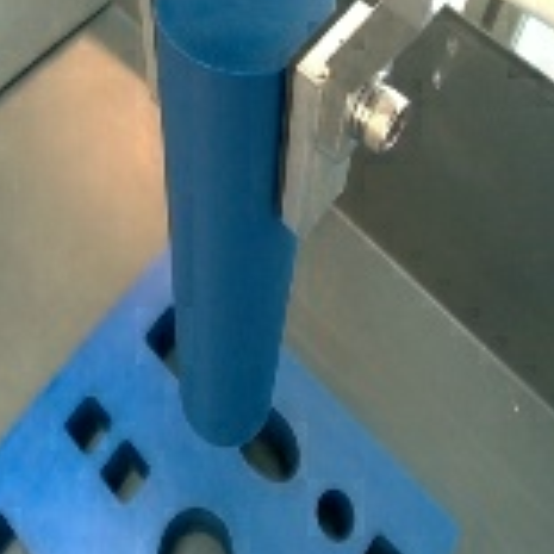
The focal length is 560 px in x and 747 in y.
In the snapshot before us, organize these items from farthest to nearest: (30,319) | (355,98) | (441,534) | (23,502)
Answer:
(30,319) → (441,534) → (23,502) → (355,98)

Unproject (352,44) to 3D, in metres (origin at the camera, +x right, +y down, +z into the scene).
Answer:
(0.014, -0.034, 0.108)

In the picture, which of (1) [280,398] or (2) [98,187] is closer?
(1) [280,398]

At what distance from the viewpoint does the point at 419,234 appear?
0.42m

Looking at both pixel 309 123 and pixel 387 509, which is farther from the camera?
pixel 387 509

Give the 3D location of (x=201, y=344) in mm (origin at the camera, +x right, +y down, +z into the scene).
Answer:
(-24, 16, 173)

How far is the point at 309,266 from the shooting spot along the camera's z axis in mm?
444

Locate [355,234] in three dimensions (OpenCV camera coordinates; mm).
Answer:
(62, -26, 461)

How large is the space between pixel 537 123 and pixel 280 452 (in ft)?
0.70

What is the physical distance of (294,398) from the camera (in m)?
0.35

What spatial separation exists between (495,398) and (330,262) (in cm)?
13.8

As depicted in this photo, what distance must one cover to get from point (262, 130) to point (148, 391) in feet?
0.81

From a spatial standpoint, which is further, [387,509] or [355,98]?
[387,509]

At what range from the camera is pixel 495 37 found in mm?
308

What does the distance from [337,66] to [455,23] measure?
0.24 m

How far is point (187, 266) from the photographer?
15.2cm

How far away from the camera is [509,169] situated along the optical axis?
34.3cm

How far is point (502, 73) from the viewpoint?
31.2 centimetres

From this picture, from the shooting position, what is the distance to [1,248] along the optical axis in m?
0.41

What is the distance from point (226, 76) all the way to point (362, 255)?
0.36 m

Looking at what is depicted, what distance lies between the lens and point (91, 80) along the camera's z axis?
0.49 m

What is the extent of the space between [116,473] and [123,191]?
185 mm

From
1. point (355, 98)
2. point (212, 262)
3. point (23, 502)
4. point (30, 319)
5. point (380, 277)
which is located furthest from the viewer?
point (380, 277)
